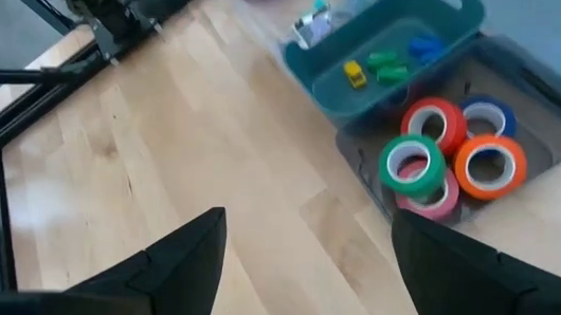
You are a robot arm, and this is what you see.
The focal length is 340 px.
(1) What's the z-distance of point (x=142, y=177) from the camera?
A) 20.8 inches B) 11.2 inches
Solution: A
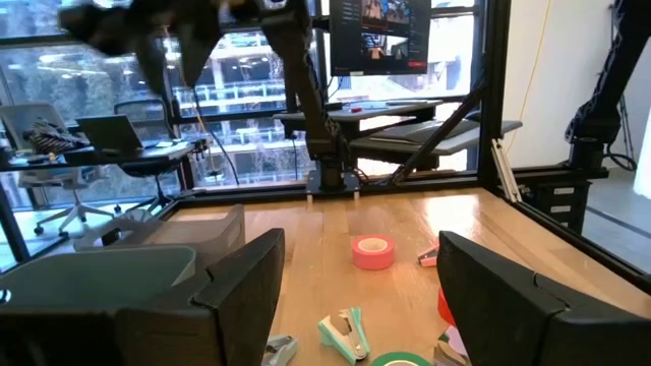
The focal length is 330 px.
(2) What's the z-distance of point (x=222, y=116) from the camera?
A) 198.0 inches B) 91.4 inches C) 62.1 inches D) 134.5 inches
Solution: D
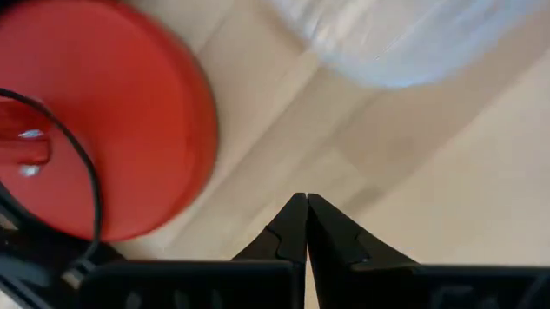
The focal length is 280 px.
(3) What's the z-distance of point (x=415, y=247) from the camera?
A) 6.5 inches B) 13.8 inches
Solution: A
